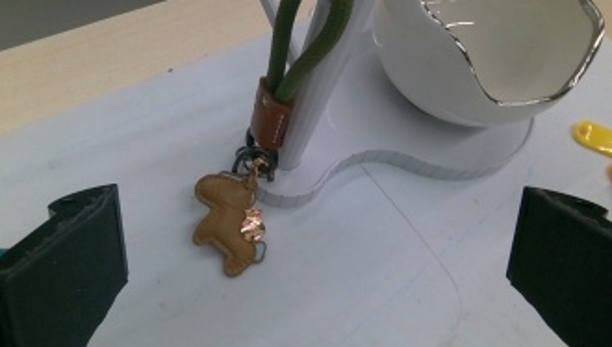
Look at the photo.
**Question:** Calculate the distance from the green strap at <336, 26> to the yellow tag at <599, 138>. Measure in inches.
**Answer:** 11.9 in

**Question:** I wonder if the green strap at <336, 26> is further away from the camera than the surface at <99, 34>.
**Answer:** no

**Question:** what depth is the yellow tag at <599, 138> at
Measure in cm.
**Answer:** 34.3 cm

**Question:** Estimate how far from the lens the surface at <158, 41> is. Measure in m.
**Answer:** 0.306 m

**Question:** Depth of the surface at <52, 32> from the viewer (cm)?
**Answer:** 101.2 cm

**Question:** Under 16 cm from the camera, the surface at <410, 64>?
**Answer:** no

